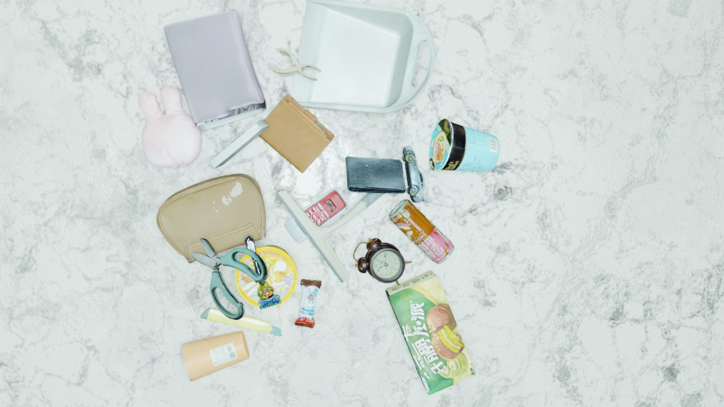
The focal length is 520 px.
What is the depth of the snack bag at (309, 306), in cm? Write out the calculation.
Edge pixels: (311, 280), (305, 326)
True size across the line of sight ~ 10.0 cm
Size in the image = sqrt((311 - 305)**2 + (326 - 280)**2) = 46 px
Depth = focal length * true size / size in the image = 520 * 10.0 / 46 = 113.0 cm
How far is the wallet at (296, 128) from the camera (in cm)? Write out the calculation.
Edge pixels: (270, 112), (319, 154)
True size across the line of sight ~ 13.2 cm
Size in the image = sqrt((319 - 270)**2 + (154 - 112)**2) = 65 px
Depth = focal length * true size / size in the image = 520 * 13.2 / 65 = 105.6 cm
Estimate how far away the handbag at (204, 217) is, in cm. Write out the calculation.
Edge pixels: (161, 233), (263, 199)
True size across the line of sight ~ 21.5 cm
Size in the image = sqrt((263 - 161)**2 + (233 - 199)**2) = 108 px
Depth = focal length * true size / size in the image = 520 * 21.5 / 108 = 103.5 cm
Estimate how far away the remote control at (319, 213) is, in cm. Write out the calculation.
Edge pixels: (289, 234), (342, 198)
True size across the line of sight ~ 13.4 cm
Size in the image = sqrt((342 - 289)**2 + (234 - 198)**2) = 64 px
Depth = focal length * true size / size in the image = 520 * 13.4 / 64 = 108.9 cm
